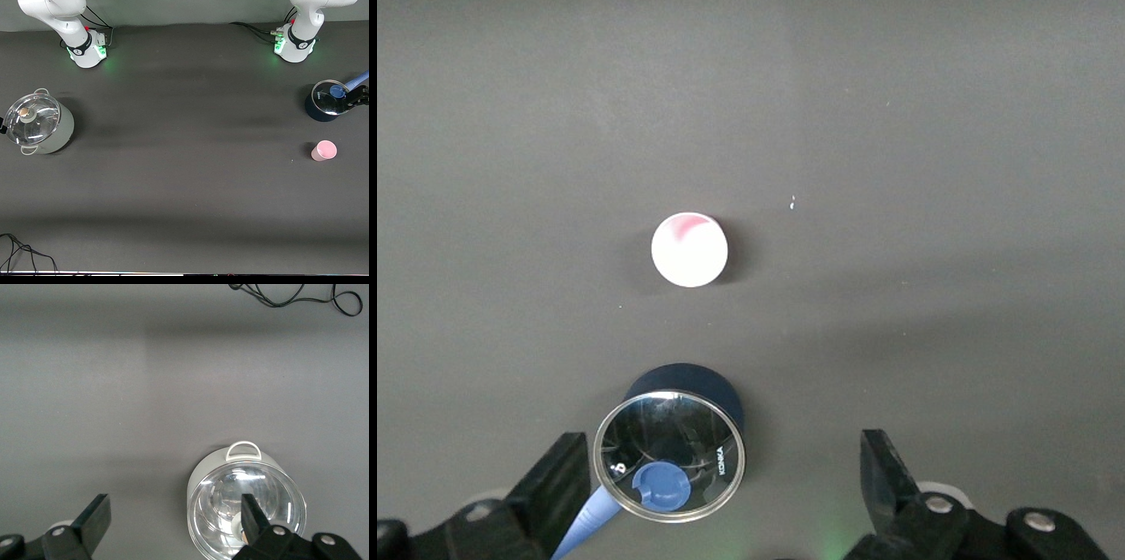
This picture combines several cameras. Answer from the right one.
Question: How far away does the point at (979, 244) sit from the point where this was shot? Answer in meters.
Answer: 0.543 m.

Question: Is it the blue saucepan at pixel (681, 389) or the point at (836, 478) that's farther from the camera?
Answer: The point at (836, 478).

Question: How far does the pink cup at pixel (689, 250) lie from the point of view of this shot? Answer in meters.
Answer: 0.479 m.

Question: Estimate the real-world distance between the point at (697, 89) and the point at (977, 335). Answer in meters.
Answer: 0.442 m.

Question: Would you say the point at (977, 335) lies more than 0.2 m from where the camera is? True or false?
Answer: True.

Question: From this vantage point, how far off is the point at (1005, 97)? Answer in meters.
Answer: 0.503 m.

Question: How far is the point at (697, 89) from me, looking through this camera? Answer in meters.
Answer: 0.507 m.

